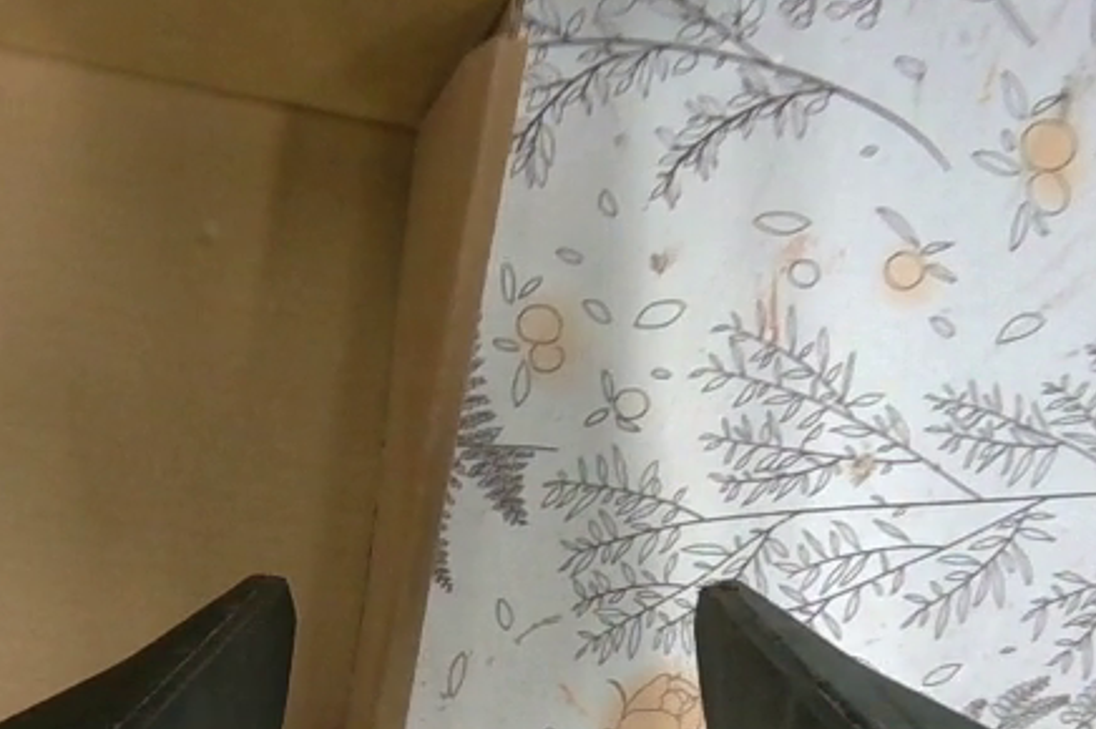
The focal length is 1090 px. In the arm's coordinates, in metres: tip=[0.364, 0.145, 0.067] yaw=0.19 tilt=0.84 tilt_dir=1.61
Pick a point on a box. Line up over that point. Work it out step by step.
Box: pixel (76, 101)
Where the gripper would land: (443, 550)
Gap right in the picture: about -0.066 m
Gap up in the picture: about 0.084 m
Picture right, in the arm's axes = (cos(yaw), sin(yaw)) = (cos(0.19), sin(0.19)) = (0.982, 0.189)
Picture up, in the arm's axes = (-sin(yaw), cos(yaw)) = (-0.189, 0.982)
Move = gap right * picture right + gap up * picture up = -0.066 * (0.982, 0.189) + 0.084 * (-0.189, 0.982) = (-0.081, 0.070) m
New position = tip + move = (0.364, 0.145) + (-0.081, 0.070) = (0.283, 0.215) m
Distance to move = sqrt((-0.081)^2 + 0.070^2) = 0.107 m
Lined up already (within 0.02 m)? 0.107 >= 0.02, so no
